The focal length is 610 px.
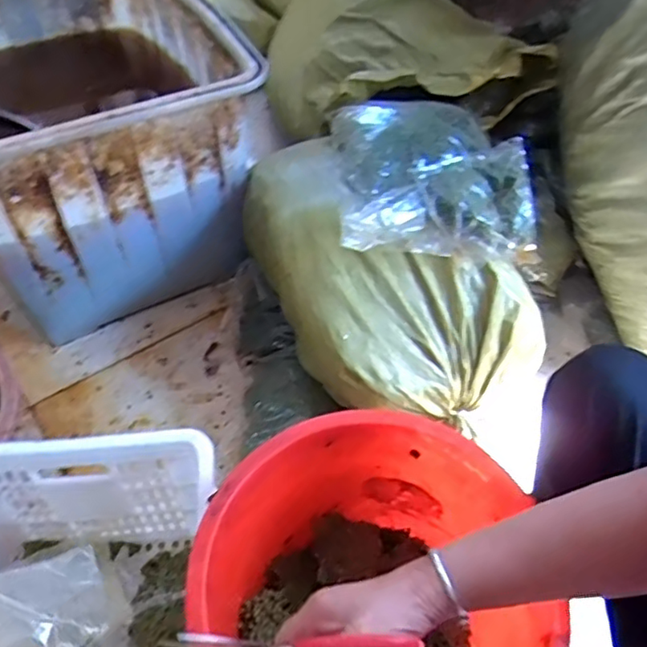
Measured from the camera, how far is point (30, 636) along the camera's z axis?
0.336 metres

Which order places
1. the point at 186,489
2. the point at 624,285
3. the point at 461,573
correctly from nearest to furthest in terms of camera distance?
the point at 461,573
the point at 186,489
the point at 624,285

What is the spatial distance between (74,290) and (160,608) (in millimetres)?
558

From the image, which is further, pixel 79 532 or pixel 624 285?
pixel 624 285

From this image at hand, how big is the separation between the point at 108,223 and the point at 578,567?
0.846 m

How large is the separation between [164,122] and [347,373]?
0.474 metres

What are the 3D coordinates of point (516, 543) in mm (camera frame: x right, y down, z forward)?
(129, 148, 407)

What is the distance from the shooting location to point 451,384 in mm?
916

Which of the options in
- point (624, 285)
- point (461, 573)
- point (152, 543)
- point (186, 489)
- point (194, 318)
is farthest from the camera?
point (194, 318)

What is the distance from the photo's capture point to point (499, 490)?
2.169 ft

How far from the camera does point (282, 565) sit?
0.790 m

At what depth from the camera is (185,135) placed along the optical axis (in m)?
0.951

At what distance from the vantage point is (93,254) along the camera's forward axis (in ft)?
3.360

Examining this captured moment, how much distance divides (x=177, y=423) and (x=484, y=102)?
2.655 feet

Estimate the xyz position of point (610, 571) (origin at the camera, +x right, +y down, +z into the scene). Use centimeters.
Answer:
(18.8, 16.3, 39.7)

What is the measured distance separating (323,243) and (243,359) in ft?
1.060

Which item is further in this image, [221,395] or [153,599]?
[221,395]

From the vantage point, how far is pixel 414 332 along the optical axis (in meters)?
0.910

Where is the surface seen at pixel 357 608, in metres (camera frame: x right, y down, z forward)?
(0.023, 0.191, 0.407)

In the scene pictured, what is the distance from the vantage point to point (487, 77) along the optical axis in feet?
3.649

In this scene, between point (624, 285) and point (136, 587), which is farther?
point (624, 285)

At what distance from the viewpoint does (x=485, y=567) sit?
40.7 centimetres

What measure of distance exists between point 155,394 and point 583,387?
2.500 feet
